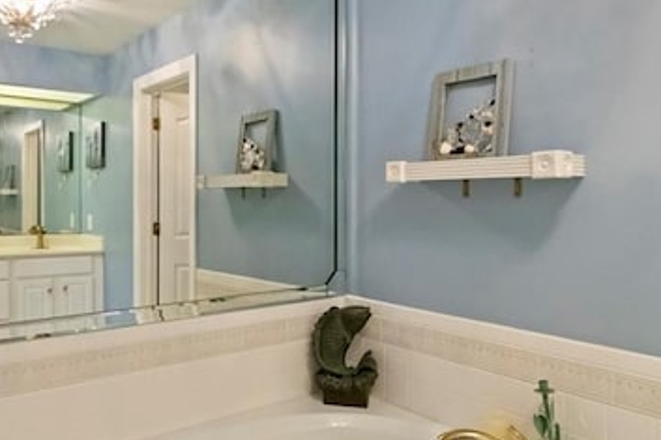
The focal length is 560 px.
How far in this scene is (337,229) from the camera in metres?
2.22

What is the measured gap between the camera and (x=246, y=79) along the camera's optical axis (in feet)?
7.49

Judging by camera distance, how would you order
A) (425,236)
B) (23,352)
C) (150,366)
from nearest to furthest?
1. (23,352)
2. (150,366)
3. (425,236)

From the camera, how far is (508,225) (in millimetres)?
1720

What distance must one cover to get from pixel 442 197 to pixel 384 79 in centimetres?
50

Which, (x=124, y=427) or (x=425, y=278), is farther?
(x=425, y=278)

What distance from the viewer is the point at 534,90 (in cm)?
165

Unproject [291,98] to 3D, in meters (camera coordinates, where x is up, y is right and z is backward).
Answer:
(0.49, -0.17, -2.28)

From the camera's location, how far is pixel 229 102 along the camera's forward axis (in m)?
2.26

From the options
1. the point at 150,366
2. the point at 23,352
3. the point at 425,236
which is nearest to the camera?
the point at 23,352

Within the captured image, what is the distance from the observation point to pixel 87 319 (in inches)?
62.5

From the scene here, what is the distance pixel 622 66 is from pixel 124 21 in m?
1.62

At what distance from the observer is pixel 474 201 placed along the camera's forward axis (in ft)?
5.90

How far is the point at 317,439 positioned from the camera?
1782 mm

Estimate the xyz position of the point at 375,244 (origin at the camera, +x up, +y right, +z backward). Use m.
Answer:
(-0.09, 0.15, -2.10)

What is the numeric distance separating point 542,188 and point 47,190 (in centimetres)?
162

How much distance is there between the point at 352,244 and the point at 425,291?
37 centimetres

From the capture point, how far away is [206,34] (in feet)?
7.32

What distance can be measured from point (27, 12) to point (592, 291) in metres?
1.95

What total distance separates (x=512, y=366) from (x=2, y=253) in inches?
65.0

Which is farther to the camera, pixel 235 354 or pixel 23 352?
pixel 235 354

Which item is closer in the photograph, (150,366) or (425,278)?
(150,366)

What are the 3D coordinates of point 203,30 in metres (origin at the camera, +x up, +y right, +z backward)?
(0.77, -0.52, -2.22)
